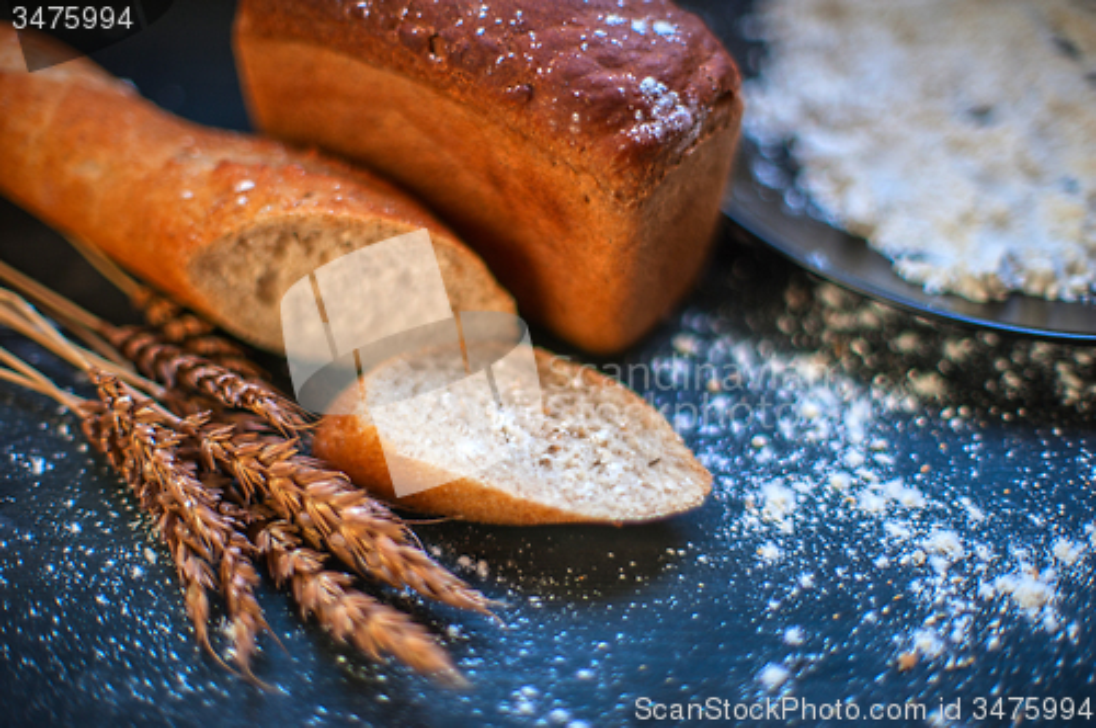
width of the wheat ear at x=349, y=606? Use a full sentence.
Edge to edge, the wheat ear at x=349, y=606 spans 14 mm.
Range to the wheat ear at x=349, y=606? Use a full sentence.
From where the picture was taken, the wheat ear at x=349, y=606 is about 256 mm away.
